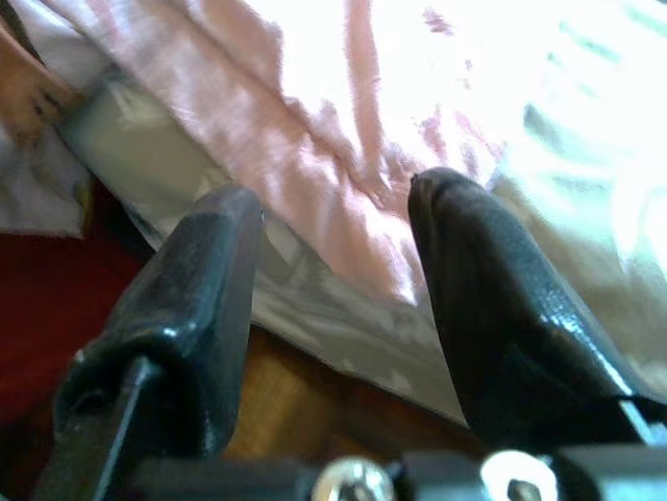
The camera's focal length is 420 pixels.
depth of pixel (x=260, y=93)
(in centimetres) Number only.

25.2

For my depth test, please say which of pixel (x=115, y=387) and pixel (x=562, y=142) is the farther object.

pixel (x=562, y=142)

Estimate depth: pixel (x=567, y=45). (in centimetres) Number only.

27.1

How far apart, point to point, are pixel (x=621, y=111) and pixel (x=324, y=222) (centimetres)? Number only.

19.4

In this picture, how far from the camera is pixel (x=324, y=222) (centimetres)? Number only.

24.0

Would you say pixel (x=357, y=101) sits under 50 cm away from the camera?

Yes

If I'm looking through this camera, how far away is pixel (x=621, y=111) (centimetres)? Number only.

24.7

